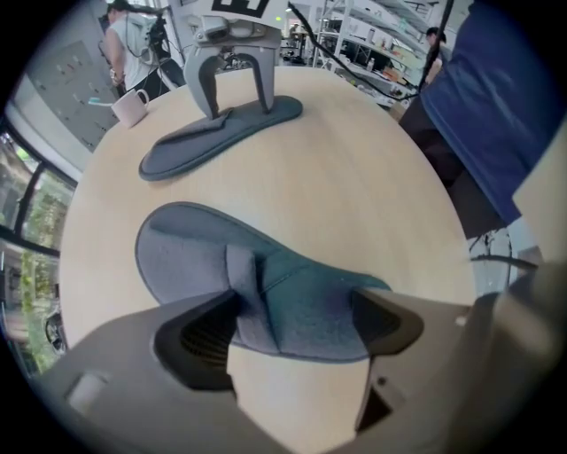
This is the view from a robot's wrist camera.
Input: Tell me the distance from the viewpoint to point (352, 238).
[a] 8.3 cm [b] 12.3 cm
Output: [b]
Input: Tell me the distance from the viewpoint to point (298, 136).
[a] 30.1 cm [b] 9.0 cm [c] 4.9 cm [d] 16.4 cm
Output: [d]
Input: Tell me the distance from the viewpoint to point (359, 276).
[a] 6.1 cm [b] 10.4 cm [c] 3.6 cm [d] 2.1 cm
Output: [b]
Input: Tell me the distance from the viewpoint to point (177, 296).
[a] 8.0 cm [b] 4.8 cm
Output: [a]
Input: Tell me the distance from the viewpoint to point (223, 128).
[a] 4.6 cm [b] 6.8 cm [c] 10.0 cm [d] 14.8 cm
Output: [d]
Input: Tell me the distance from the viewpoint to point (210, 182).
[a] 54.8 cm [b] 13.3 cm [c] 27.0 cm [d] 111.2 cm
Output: [b]
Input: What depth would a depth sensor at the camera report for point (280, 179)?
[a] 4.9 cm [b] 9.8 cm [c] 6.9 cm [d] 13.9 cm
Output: [d]
